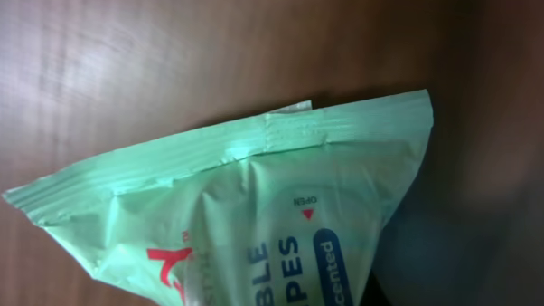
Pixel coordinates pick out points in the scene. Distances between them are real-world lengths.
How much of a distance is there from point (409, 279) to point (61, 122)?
0.126m

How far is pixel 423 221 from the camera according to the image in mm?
102

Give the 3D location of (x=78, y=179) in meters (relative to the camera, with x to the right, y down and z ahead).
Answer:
(-0.050, 0.007, 0.076)

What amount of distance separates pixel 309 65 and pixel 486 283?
112 mm

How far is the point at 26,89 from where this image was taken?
7.7 cm

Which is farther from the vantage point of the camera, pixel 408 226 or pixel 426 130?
pixel 408 226

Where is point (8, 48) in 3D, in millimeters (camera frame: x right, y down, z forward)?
(-66, -26, 74)

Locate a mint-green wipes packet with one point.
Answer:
[256, 202]

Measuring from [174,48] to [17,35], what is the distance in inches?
1.50

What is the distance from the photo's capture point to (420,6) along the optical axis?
0.081m

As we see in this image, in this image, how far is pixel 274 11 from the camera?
0.078 metres

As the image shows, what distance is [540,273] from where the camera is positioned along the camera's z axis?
116mm

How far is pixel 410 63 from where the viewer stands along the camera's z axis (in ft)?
0.279

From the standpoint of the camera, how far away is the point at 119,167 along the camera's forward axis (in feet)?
0.250

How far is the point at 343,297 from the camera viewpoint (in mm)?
60

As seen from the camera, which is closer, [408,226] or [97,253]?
[97,253]

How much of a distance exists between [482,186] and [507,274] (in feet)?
0.144
